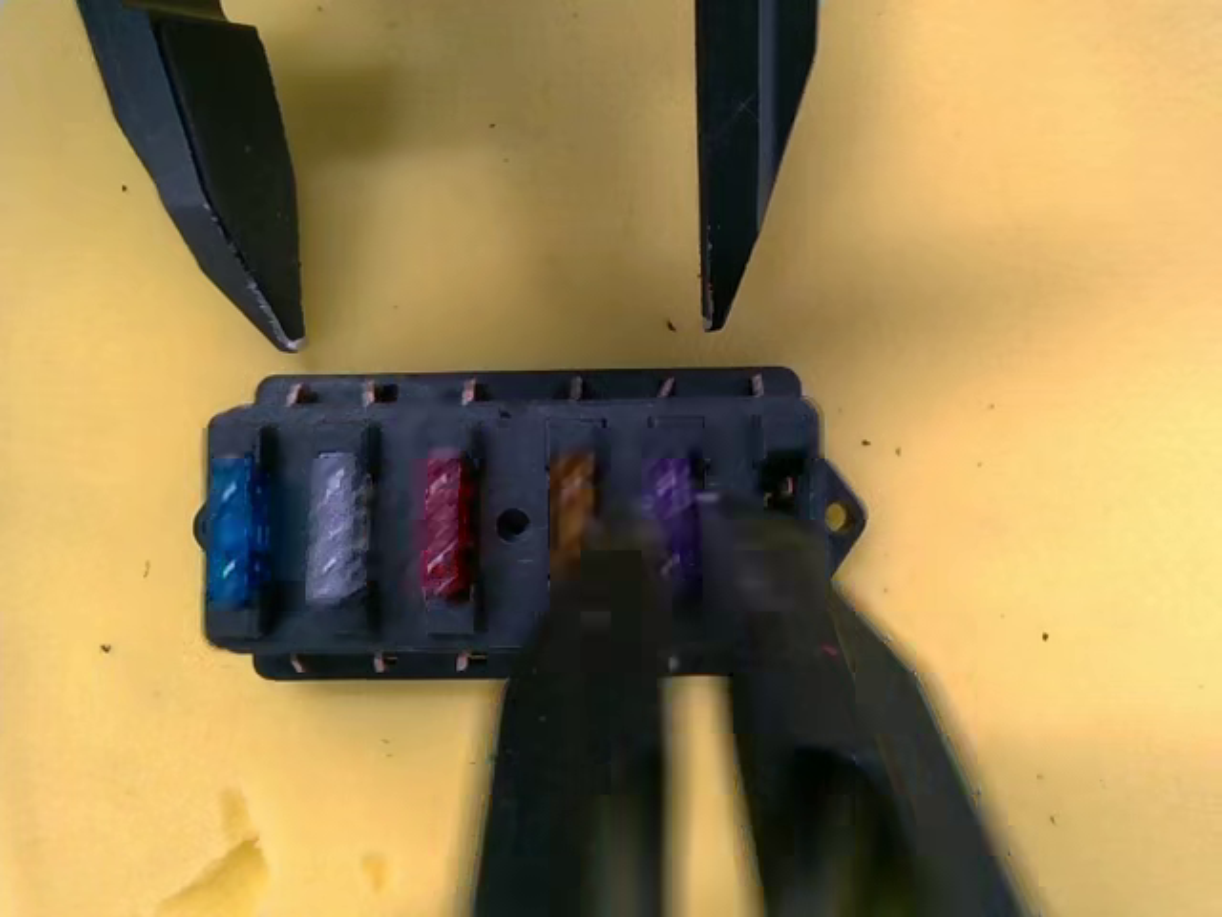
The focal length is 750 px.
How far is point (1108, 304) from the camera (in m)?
0.135
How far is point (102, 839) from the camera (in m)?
0.129
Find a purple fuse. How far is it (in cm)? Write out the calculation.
Location: (673, 491)
Edge pixels: (666, 457), (683, 594)
Span in the image = sqrt((683 - 666)^2 + (594 - 457)^2) = 138 px
Real span ≈ 1.9 cm
Depth = focal length * real span / span in the image = 750 * 1.9 / 138 = 10.3 cm
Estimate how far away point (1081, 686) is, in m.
0.131
